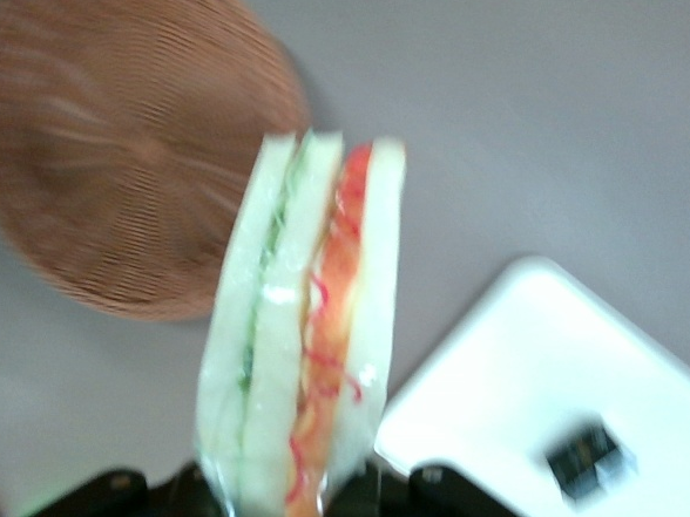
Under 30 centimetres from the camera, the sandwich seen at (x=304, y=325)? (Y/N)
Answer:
Y.
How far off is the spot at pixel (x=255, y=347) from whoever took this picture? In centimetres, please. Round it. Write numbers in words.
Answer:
Eleven centimetres.
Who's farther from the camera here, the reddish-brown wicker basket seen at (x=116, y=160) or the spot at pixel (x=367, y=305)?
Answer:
The reddish-brown wicker basket seen at (x=116, y=160).
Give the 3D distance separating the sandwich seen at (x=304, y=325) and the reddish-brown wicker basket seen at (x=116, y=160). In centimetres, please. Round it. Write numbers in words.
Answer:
Thirty-nine centimetres.
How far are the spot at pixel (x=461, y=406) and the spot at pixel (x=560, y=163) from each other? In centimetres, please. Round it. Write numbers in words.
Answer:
Twenty-five centimetres.
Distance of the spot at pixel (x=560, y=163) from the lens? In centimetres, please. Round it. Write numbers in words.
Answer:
Forty centimetres.
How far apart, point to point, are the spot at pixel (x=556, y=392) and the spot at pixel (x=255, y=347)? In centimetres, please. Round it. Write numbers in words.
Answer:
Forty-three centimetres.
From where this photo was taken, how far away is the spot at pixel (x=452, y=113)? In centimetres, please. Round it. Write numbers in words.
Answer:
Forty centimetres.
